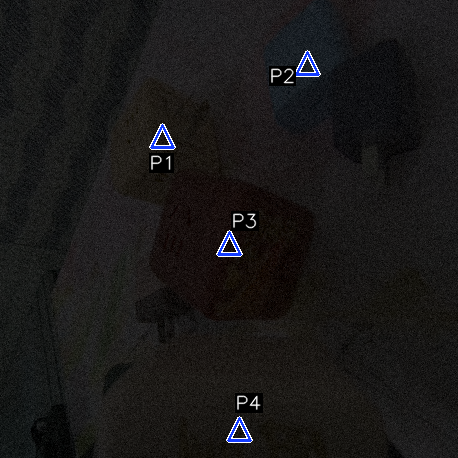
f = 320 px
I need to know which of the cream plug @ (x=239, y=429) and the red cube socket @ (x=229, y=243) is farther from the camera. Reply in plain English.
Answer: From the camera's viewpoint, the farther of the cream plug @ (x=239, y=429) and the red cube socket @ (x=229, y=243) is the red cube socket.
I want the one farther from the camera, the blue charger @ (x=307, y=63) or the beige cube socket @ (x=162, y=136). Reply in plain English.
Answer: Of the blue charger @ (x=307, y=63) and the beige cube socket @ (x=162, y=136), the camera is farther from the beige cube socket.
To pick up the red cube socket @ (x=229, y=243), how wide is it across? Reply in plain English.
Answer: To fit around the red cube socket @ (x=229, y=243), the fingers should spread 0.076 m.
